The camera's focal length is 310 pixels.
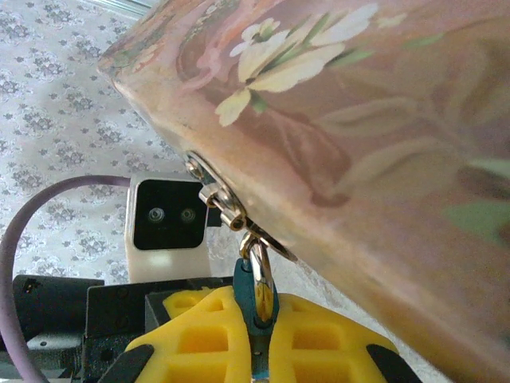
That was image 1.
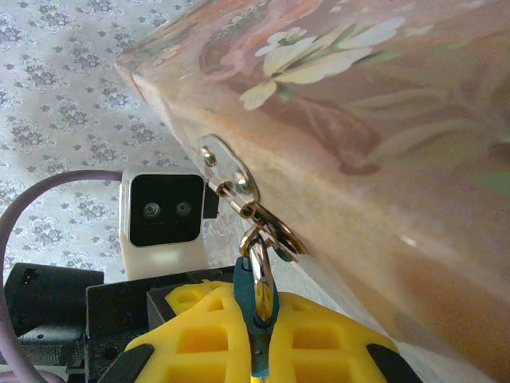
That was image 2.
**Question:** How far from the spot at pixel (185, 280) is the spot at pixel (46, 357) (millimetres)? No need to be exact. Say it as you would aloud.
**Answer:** one hundred sixteen millimetres

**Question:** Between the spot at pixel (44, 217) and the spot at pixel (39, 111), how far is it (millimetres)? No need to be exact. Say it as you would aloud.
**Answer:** one hundred ninety-nine millimetres

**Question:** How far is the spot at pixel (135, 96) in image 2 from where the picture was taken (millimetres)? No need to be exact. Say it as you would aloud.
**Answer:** six hundred forty-eight millimetres

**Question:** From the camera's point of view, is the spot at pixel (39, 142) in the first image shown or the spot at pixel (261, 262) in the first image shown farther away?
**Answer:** the spot at pixel (39, 142) in the first image shown

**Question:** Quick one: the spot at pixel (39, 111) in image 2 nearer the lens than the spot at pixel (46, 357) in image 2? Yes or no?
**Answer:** no

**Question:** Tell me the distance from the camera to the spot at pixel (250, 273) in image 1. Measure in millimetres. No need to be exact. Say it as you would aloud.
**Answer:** eighty-one millimetres

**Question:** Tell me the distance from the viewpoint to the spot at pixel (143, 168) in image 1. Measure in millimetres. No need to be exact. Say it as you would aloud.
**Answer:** six hundred eighty-six millimetres

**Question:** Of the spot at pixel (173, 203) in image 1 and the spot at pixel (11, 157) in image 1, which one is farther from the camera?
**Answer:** the spot at pixel (11, 157) in image 1

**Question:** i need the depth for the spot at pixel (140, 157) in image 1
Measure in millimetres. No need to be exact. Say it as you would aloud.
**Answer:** six hundred eighty-five millimetres

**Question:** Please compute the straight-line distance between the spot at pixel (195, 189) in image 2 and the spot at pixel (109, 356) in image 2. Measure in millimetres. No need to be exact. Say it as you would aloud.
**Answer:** ninety-five millimetres

